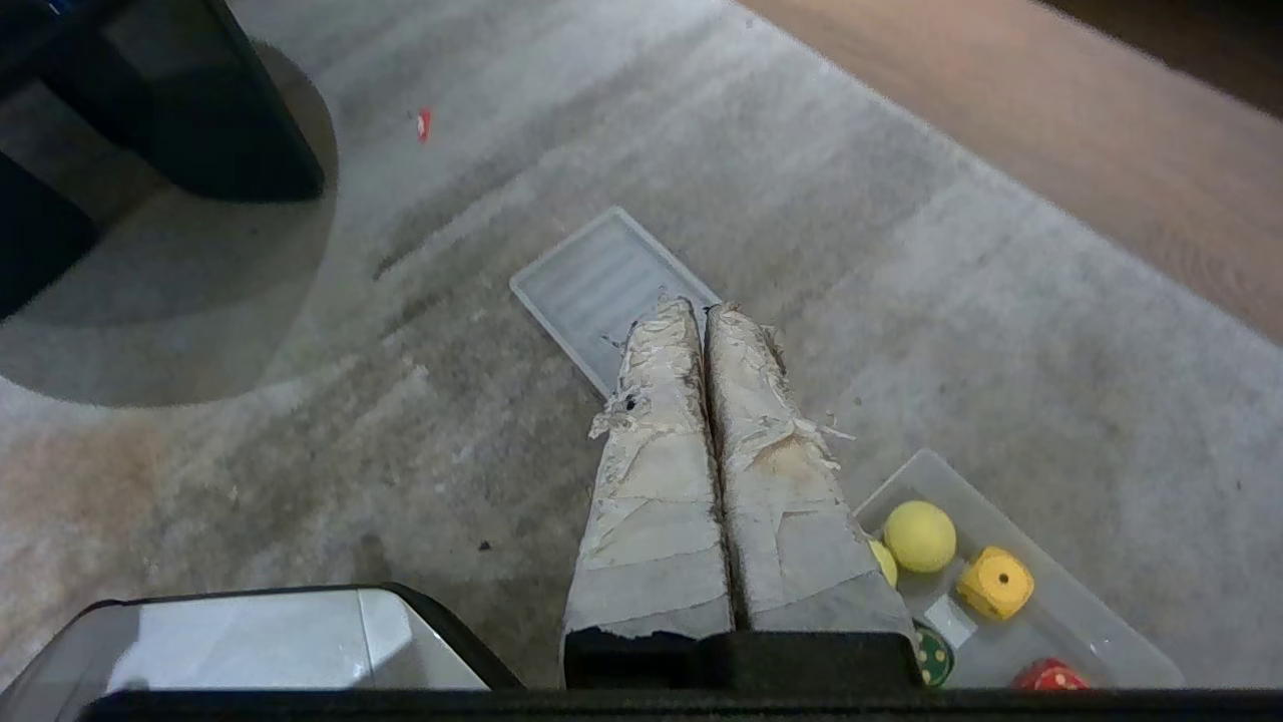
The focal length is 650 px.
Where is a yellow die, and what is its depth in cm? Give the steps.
Position in the image: (995, 583)
Edges: (976, 609), (1018, 559)
Size in the image = √((1018 − 976)² + (609 − 559)²) = 65 px
Real size ≈ 6.0 cm
Distance = focal length × real size ÷ size in the image = 650 × 6.0 ÷ 65 = 60.0 cm
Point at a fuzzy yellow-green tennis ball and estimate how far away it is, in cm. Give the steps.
Position in the image: (919, 534)
Edges: (897, 560), (944, 513)
Size in the image = √((944 − 897)² + (560 − 513)²) = 66 px
Real size ≈ 6.2 cm
Distance = focal length × real size ÷ size in the image = 650 × 6.2 ÷ 66 = 61.1 cm
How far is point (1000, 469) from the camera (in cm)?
67.1
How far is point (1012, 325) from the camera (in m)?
0.740
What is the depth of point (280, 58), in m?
1.116
